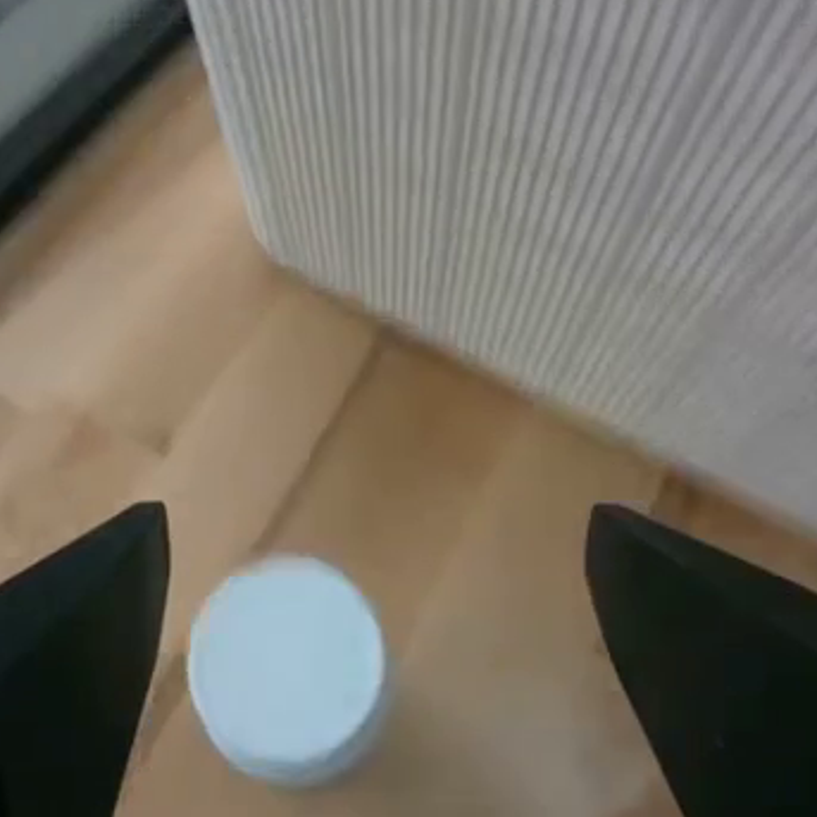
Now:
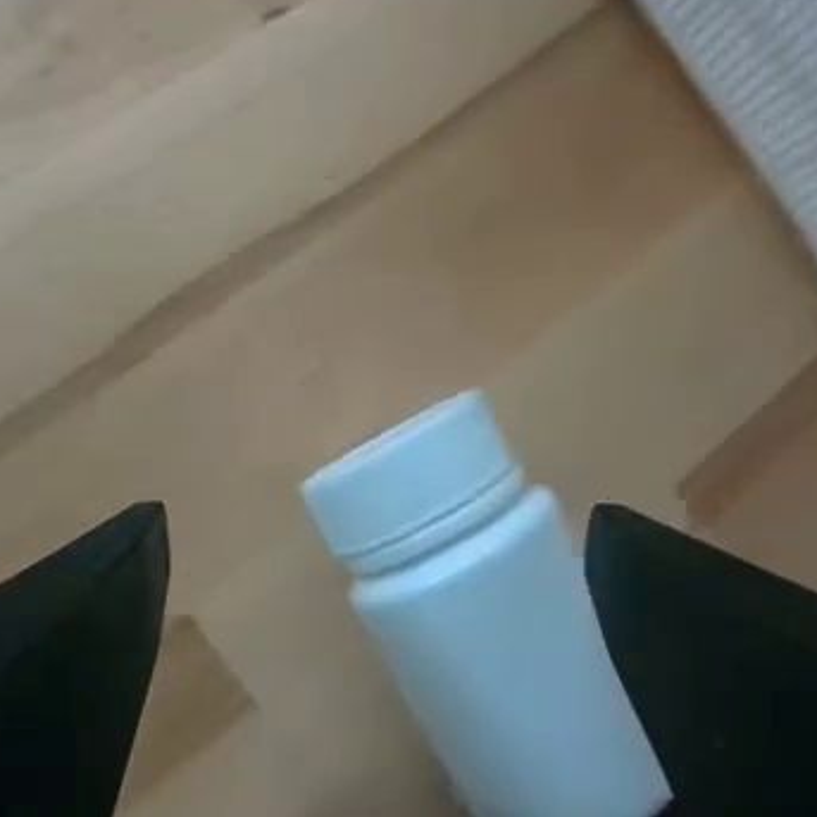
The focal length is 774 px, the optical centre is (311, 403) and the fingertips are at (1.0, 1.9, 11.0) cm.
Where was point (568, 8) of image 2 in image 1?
[354, 355]
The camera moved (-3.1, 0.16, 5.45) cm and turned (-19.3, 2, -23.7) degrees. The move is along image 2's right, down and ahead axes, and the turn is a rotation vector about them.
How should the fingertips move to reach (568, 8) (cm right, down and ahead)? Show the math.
In image 1: (354, 355)
Lens distortion: small
Without the rotation = (354, 355) rotated by (19.3, -2, 23.7) degrees = (403, 104)
Disparity in x = 403 − 568 = -165 px
Pixels from centre = 403 − 311 = 92 px
Depth = (focal length × move right − pixels from centre × move ahead) / disparity = (774 × (-3.1) − 92 × 5.45) / (-165) = (-2399.4 − 501.4) / (-165) = -2900.8 / (-165) = 17.6 cm
Right of the camera = (x − centre x) × depth / focal length = (568 − 311) × 17.6 / 774 = 5.8 cm
Down from the camera = (y − centre y) × depth / focal length = (8 − 403) × 17.6 / 774 = -9.0 cm
From the fingertips = (right, down, depth) − fingertips = (5.8, -9.0, 17.6) − (1.0, 1.9, 11.0) = (4.8, -10.9, 6.6) cm
Would the fingertips close on that exact spot? no
